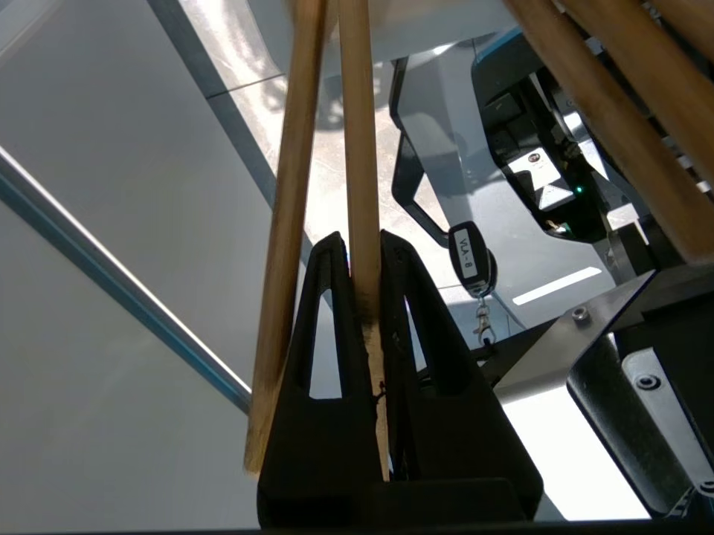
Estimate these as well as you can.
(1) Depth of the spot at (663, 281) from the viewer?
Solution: About 30.9 cm
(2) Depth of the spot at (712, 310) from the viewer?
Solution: About 27.0 cm
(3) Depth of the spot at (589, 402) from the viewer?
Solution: About 30.4 cm
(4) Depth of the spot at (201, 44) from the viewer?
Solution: About 75.0 cm
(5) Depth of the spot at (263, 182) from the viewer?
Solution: About 90.6 cm
